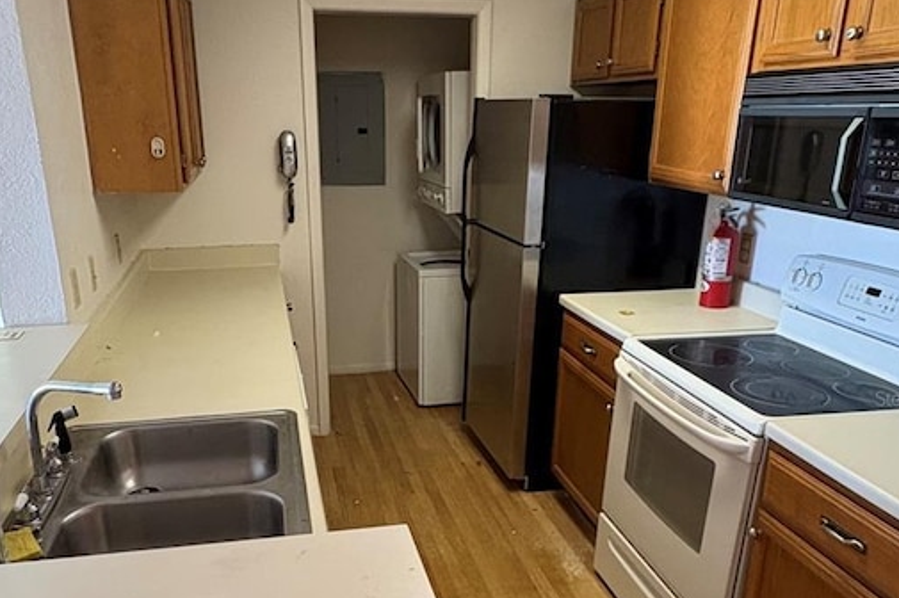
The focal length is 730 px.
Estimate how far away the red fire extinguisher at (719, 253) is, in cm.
270.5
